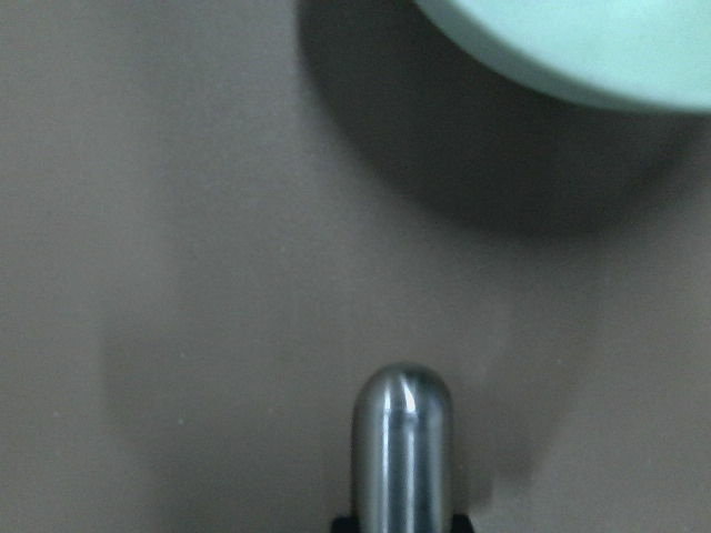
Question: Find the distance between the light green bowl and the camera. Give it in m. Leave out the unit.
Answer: 0.122

